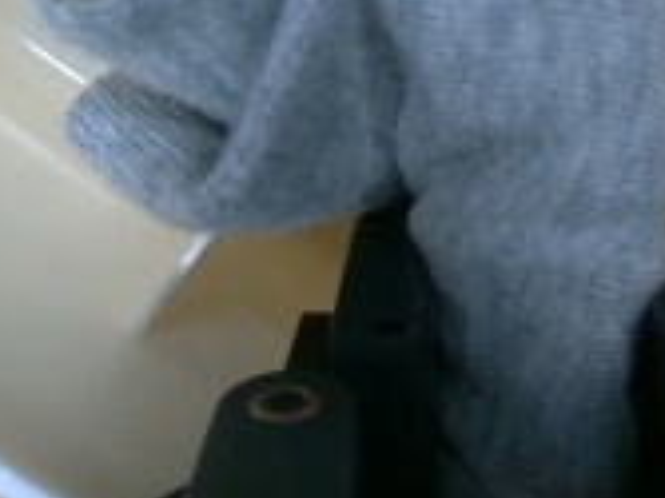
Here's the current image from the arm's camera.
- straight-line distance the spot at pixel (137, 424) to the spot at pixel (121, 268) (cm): 3
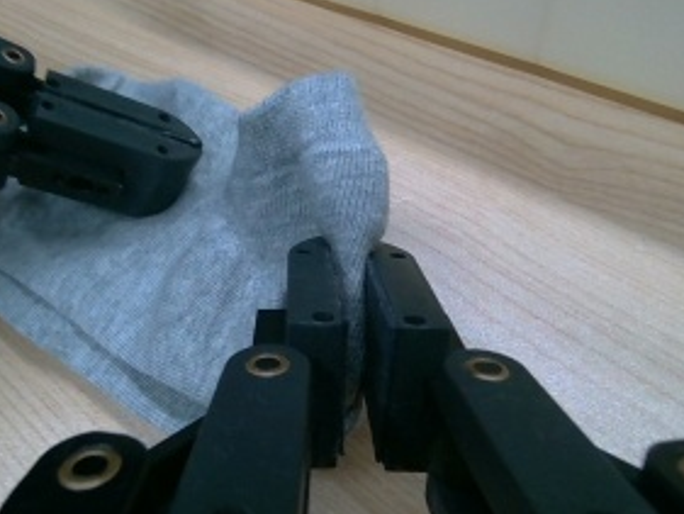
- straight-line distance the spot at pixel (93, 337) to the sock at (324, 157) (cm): 7
